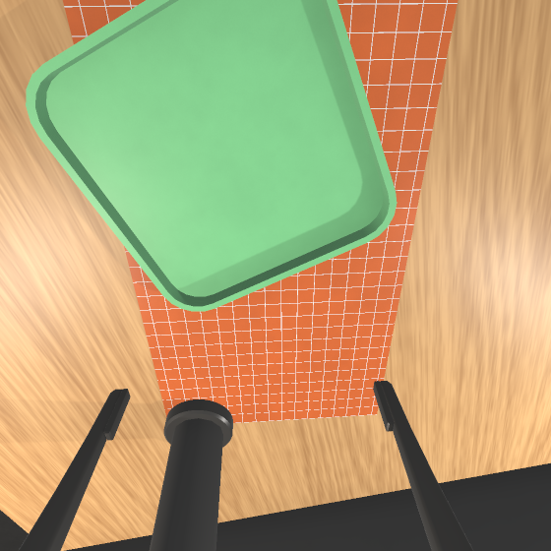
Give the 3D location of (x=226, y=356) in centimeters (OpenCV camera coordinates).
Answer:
(-5.9, 9.8, 44.7)

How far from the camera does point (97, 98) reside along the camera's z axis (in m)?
0.294

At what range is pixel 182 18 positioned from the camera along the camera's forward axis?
0.270m

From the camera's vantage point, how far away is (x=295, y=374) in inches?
18.46

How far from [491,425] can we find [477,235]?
13.04 inches

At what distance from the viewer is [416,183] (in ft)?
1.145

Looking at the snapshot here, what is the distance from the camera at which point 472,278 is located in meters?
0.410

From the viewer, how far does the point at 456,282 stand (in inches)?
16.21

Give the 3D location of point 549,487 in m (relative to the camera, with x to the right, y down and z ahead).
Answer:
(0.431, 0.333, 0.583)

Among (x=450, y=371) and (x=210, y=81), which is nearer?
(x=210, y=81)

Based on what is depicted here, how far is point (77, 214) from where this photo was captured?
13.58 inches

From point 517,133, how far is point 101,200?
37.3cm

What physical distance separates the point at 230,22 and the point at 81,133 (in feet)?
0.488

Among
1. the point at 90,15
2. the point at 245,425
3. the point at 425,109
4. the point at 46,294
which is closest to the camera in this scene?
the point at 90,15

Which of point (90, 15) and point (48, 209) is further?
point (48, 209)

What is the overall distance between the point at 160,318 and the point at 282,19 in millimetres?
304

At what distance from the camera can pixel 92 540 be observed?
2.133ft

